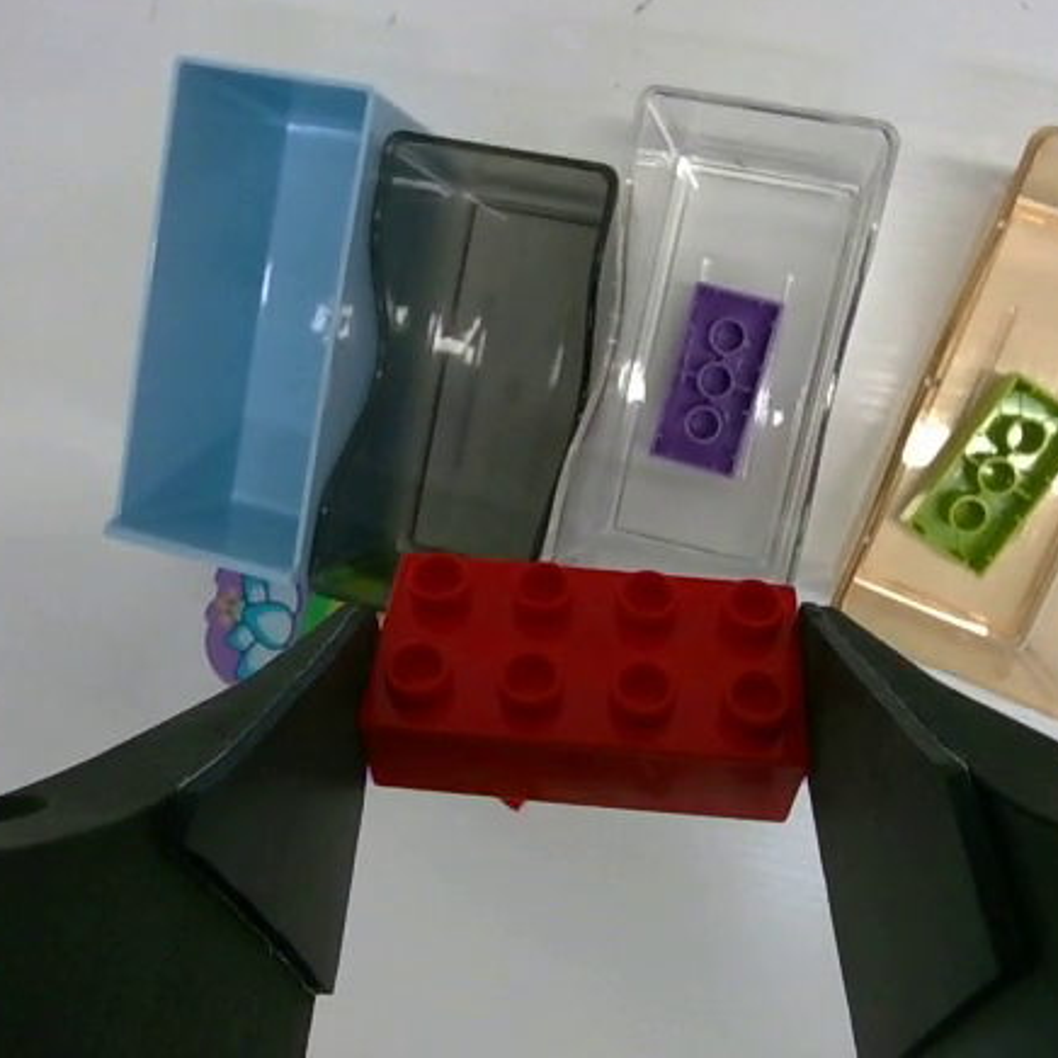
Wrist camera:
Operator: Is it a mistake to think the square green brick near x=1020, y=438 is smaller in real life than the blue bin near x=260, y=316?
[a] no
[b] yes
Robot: [a]
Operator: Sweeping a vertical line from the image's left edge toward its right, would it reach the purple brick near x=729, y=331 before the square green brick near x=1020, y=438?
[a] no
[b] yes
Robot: [b]
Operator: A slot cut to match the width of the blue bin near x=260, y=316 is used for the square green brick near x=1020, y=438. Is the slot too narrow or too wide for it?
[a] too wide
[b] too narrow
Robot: [a]
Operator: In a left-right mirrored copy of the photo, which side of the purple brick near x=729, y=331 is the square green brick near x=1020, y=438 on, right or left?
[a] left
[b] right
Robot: [a]
